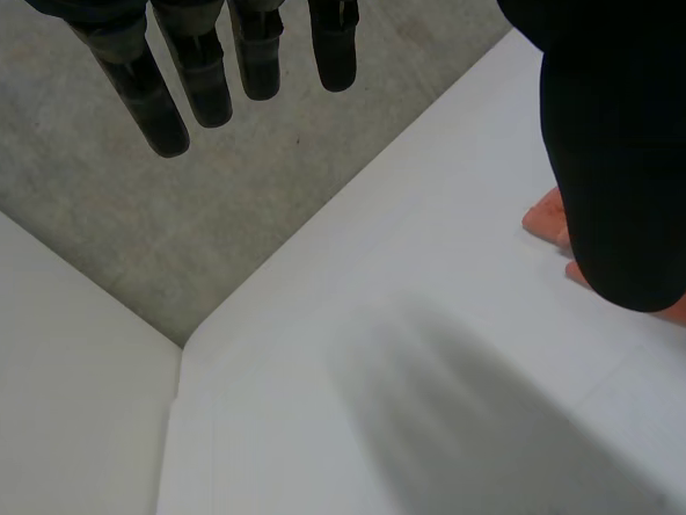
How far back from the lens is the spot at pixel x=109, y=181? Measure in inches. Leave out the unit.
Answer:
24.9
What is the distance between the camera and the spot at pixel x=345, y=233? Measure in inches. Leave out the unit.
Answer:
22.4
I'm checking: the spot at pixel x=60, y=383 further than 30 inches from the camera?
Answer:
no
